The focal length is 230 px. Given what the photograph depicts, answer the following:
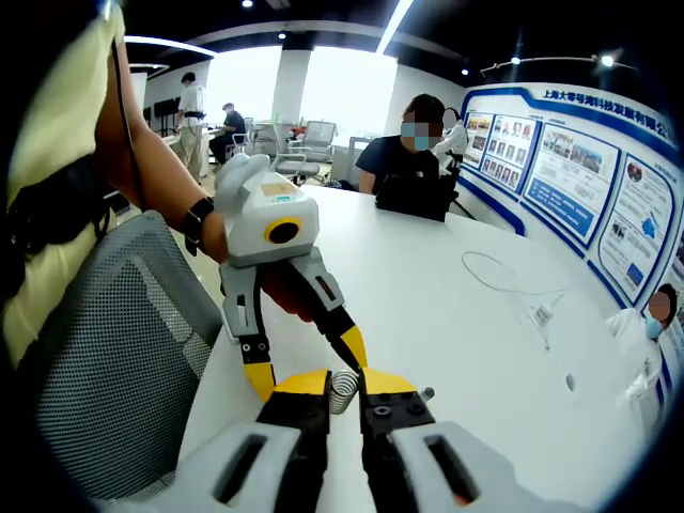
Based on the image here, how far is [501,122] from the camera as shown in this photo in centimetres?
227.5

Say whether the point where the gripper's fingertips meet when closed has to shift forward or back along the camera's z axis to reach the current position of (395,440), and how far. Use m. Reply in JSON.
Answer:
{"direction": "back", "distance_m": 0.078}

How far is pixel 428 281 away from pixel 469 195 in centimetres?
373.0

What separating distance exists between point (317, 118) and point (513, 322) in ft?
14.858

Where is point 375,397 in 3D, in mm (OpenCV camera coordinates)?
(12, 53, 78)

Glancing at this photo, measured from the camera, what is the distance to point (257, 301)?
174 millimetres

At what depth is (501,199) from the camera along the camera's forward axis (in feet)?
8.183

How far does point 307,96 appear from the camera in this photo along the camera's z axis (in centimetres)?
341.3

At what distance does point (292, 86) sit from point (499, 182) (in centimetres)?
402.7

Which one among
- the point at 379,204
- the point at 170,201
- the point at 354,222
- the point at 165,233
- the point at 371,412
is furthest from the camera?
the point at 379,204

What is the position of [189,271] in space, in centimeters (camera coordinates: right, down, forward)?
(-17.8, 0.9, 21.3)

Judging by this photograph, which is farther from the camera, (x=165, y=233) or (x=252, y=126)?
(x=252, y=126)

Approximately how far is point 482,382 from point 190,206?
1.431 feet

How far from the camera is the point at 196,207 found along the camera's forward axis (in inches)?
8.43

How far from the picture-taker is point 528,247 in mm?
711

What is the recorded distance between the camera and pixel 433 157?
0.945 meters

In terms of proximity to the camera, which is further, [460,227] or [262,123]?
[262,123]

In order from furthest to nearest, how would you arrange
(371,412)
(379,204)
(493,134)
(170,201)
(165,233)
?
(493,134) → (379,204) → (170,201) → (165,233) → (371,412)

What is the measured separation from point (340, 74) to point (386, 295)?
15.081 feet

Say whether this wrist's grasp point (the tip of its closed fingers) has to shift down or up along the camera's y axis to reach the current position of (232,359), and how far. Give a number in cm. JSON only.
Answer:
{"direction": "down", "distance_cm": 4.6}

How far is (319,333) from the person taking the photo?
0.885 ft

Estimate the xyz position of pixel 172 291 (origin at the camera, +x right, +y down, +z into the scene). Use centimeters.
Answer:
(-19.0, 2.9, 19.3)

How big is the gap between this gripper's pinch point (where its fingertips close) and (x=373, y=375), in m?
0.025

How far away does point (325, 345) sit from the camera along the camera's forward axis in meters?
0.258

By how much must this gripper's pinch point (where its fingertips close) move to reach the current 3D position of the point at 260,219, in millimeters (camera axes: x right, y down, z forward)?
(-65, -94, 26)

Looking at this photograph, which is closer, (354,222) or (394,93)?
(354,222)

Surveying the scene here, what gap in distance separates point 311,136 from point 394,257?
3.295 meters
